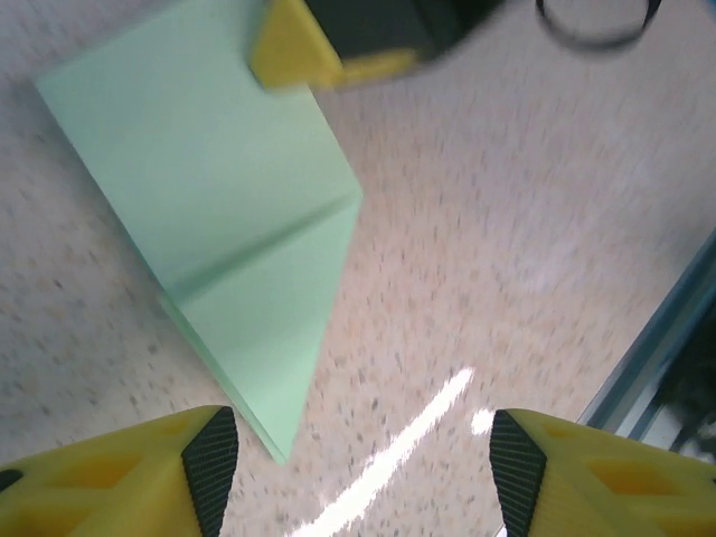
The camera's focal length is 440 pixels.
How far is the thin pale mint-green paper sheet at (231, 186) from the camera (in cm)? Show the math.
Real size ≈ 14.6 cm
Edge pixels: (137, 25), (321, 339)
Size in pixels = √((321 - 137)² + (339 - 25)²) = 364 px
Depth = focal length · real size / size in pixels = 440 · 14.6 / 364 = 17.6 cm
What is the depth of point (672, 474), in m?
0.06
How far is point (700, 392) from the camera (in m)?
0.29
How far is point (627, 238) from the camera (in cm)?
30.7
